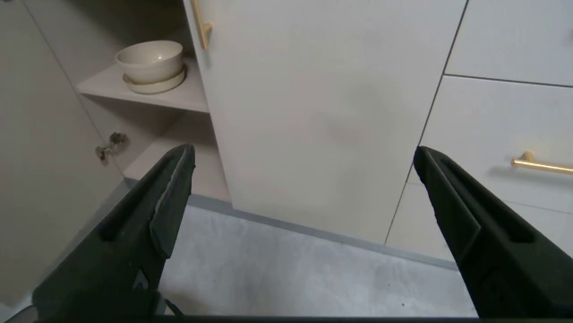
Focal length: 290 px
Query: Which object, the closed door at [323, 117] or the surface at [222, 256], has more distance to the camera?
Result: the surface at [222, 256]
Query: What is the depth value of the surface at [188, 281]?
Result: 0.791 m
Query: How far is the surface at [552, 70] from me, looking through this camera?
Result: 0.383 m
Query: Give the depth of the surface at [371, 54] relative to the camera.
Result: 0.432 m
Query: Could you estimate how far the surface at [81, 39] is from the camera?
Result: 0.721 m
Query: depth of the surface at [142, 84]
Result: 0.667 m
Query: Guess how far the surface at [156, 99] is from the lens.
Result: 0.662 m
